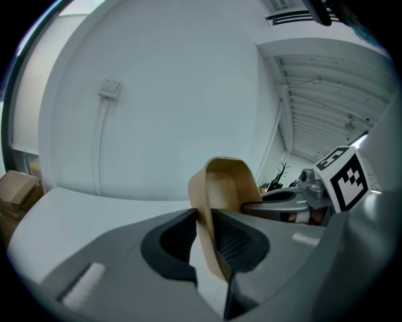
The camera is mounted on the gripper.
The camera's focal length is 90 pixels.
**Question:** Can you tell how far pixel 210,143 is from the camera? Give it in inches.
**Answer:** 25.9 in

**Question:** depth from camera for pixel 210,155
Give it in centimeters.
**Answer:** 69.8 cm

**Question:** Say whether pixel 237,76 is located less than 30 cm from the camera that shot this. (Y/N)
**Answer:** N

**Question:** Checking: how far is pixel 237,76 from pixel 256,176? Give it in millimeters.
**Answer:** 1475 mm

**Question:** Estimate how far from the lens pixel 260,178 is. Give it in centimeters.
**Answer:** 233.0 cm

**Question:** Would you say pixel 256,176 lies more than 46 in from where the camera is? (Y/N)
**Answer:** Y

